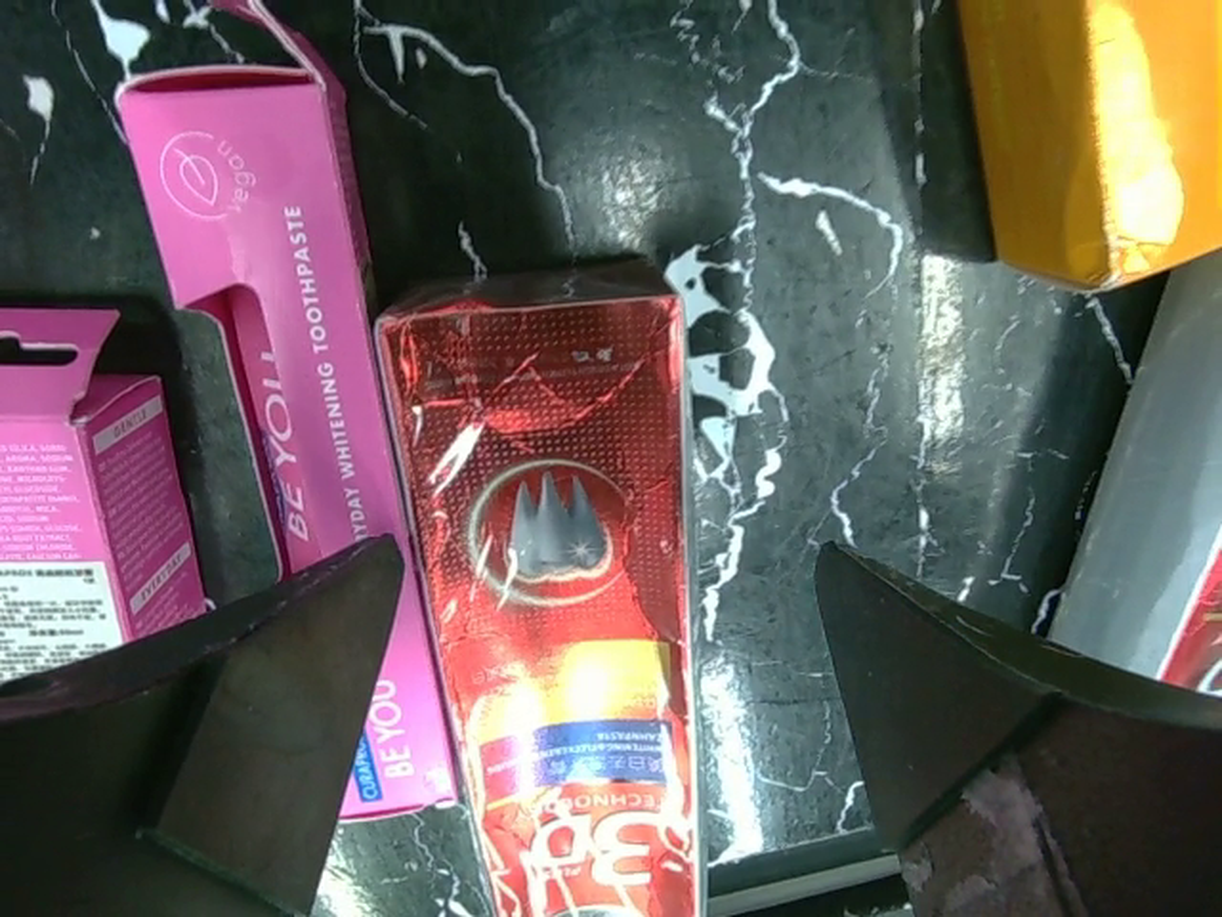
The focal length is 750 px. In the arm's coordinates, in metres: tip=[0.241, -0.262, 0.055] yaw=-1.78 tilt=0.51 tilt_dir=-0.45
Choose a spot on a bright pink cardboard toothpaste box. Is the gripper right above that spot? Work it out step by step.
Bright pink cardboard toothpaste box: pixel (239, 148)
Where the gripper would land: (602, 554)
Error right in the picture ≈ -0.062 m
Error up in the picture ≈ 0.077 m
Picture right, in the arm's axes = (cos(yaw), sin(yaw)) = (cos(-1.78), sin(-1.78)) = (-0.208, -0.978)
Picture up, in the arm's axes = (-sin(yaw), cos(yaw)) = (0.978, -0.208)
Move = error right × picture right + error up × picture up = -0.062 × (-0.208, -0.978) + 0.077 × (0.978, -0.208) = (0.088, 0.045) m
New position = tip + move = (0.241, -0.262) + (0.088, 0.045) = (0.329, -0.217) m
Length of the move = √(0.088² + 0.045²) = 0.099 m
Lined up (within 0.02 m)? 0.099 ≥ 0.02, so no
